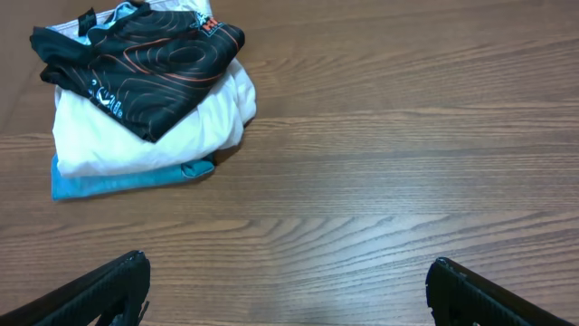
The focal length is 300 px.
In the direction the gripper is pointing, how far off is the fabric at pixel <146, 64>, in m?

0.329m

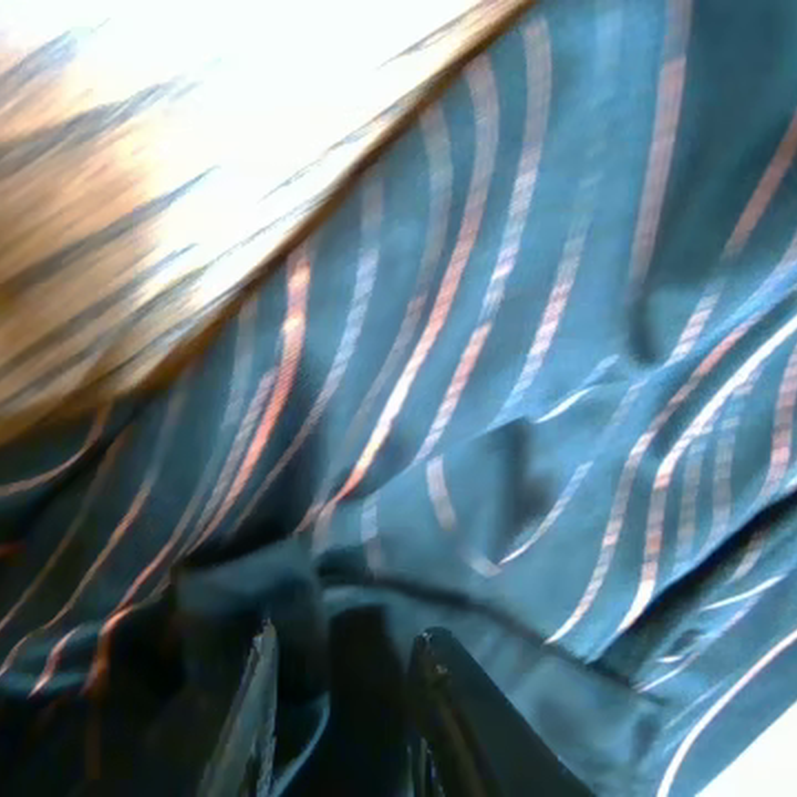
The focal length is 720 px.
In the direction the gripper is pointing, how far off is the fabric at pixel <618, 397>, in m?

0.040m

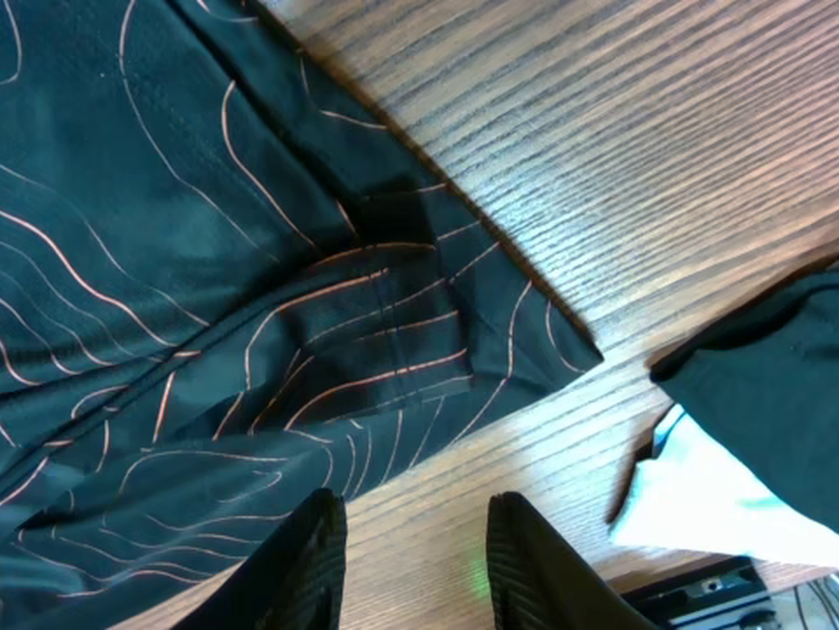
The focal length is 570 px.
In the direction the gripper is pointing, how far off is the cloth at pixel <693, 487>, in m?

0.118m

